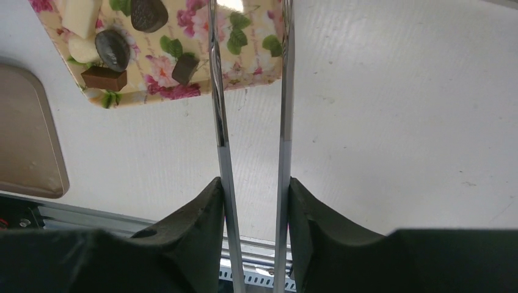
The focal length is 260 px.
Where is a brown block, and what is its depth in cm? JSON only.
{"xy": [103, 79], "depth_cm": 25.0}
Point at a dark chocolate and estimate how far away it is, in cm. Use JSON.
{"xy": [149, 15], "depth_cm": 22.0}
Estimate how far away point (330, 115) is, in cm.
27.9
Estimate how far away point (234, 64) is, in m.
0.254
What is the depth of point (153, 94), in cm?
27.0
